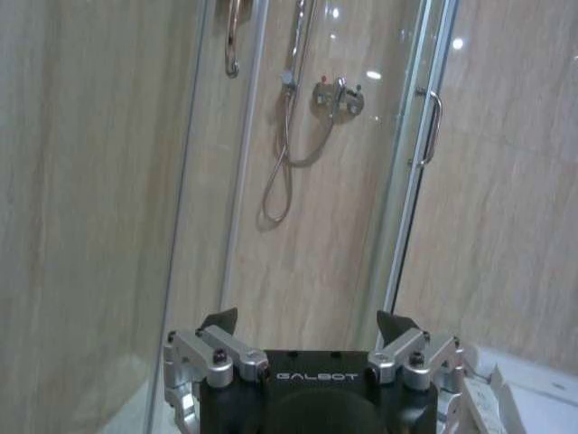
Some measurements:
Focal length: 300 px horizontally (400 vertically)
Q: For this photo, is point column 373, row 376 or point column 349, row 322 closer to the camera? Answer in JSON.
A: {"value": "point column 373, row 376"}
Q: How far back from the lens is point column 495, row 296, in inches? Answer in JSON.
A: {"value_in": 47.2}
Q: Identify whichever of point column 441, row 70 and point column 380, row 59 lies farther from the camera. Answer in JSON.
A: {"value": "point column 380, row 59"}
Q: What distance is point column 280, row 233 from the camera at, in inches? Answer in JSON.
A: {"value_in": 49.7}
